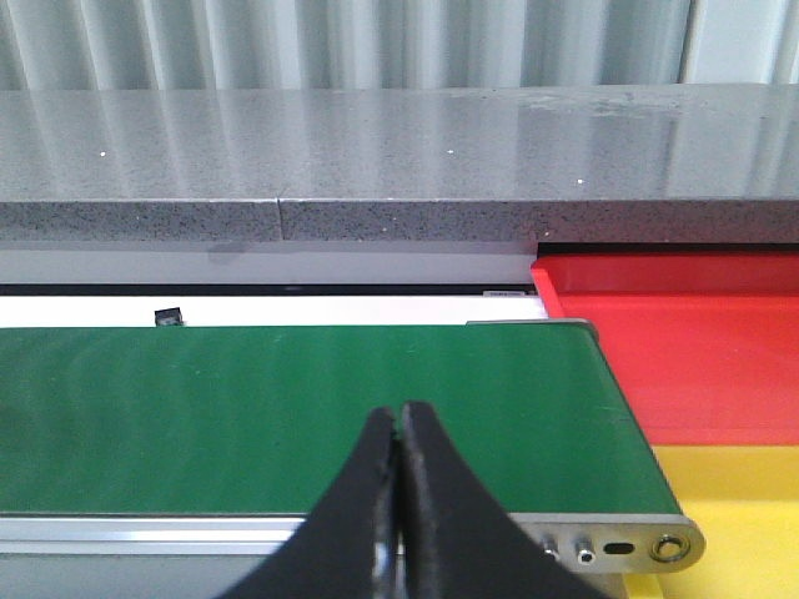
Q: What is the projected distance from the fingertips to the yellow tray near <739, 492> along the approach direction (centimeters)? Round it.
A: 17cm
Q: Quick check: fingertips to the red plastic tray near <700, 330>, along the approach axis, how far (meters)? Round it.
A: 0.35m
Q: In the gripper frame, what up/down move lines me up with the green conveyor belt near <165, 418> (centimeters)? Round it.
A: 10cm down
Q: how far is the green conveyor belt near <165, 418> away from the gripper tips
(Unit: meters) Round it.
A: 0.22m
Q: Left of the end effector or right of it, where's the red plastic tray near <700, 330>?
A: right
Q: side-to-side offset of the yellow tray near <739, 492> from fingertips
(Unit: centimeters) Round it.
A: 18cm right
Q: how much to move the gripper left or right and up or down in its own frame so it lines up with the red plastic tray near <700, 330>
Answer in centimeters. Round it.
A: 24cm right / 13cm down
